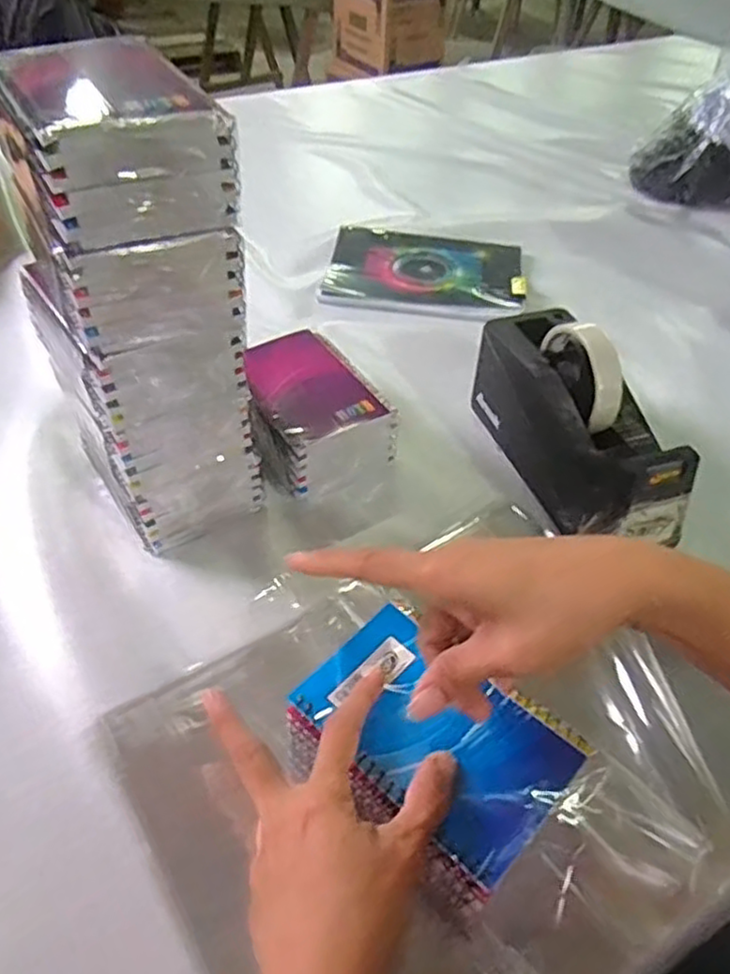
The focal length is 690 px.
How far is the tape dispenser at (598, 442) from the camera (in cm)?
52.9
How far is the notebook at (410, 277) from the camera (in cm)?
78.4
